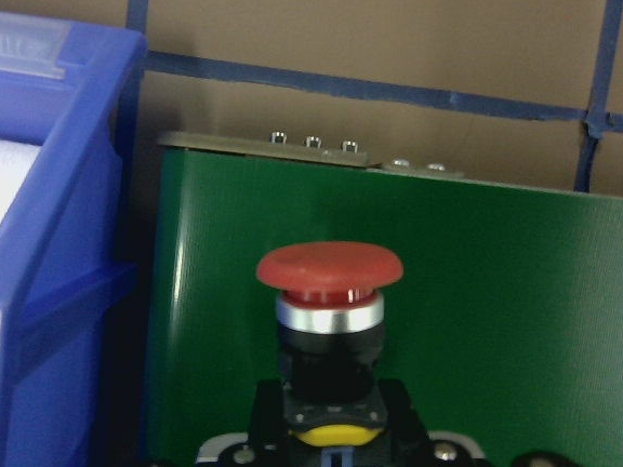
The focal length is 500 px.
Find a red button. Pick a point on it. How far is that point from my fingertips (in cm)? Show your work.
Where the fingertips would meet: pixel (328, 413), depth ≈ 16.0 cm
Red button: pixel (316, 274), depth ≈ 13.7 cm
Forward = object depth - fingertip depth = 13.7 - 16.0 = -2.3 cm
Right of the fingertips ≈ -0.5 cm
Down from the fingertips ≈ -4.6 cm
Straight-line distance = sqrt(forward^2 + right^2 + down^2) = sqrt((-2.3)^2 + (-0.5)^2 + (-4.6)^2) = 5.2 cm
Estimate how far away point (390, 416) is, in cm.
13.3
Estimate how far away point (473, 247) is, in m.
0.196
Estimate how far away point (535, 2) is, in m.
0.262
